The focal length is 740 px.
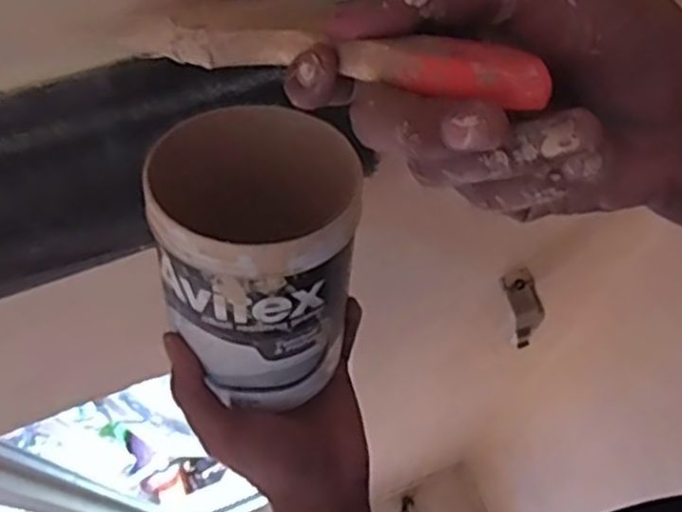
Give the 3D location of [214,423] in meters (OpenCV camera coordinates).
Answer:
(-0.068, 0.090, 0.412)

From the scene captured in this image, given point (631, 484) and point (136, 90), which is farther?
point (631, 484)

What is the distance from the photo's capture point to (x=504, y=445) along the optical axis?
5.997 ft

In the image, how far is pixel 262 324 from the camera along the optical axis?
37.4cm

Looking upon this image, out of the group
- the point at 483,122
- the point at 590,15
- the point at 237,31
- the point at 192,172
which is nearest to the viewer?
the point at 483,122

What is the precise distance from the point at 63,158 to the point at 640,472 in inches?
43.69

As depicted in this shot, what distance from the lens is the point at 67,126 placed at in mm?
387

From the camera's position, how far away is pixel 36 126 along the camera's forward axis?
37.8 centimetres

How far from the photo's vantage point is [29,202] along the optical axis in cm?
44.1

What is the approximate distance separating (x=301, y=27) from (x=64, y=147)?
0.204m

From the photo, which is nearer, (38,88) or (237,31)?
(237,31)

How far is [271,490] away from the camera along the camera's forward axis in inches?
16.38

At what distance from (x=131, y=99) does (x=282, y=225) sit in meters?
0.101

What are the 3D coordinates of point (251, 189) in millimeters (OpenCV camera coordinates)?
(-48, -35, 400)

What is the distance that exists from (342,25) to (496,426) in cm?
170.8

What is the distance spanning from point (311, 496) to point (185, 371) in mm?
99

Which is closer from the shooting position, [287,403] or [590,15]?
[590,15]

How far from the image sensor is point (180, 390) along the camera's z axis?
40.7cm

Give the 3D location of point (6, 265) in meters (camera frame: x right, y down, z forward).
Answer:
(-0.212, 0.005, 0.490)

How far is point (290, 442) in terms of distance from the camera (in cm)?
42.8

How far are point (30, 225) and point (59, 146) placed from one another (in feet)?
0.274

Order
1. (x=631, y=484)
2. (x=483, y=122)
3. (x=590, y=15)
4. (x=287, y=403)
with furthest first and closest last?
(x=631, y=484) → (x=287, y=403) → (x=590, y=15) → (x=483, y=122)

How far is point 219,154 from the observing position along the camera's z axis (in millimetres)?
393
